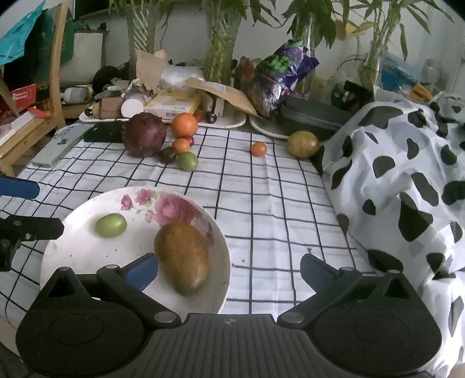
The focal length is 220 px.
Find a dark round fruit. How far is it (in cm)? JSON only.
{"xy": [168, 154], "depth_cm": 33.4}
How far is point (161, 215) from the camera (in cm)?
25.4
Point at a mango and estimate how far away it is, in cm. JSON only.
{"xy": [183, 256], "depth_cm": 18.7}
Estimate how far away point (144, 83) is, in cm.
42.2
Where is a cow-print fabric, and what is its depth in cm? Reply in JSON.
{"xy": [407, 174], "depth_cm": 27.3}
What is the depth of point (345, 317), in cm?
5.2
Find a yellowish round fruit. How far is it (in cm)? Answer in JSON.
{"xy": [303, 144], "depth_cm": 37.5}
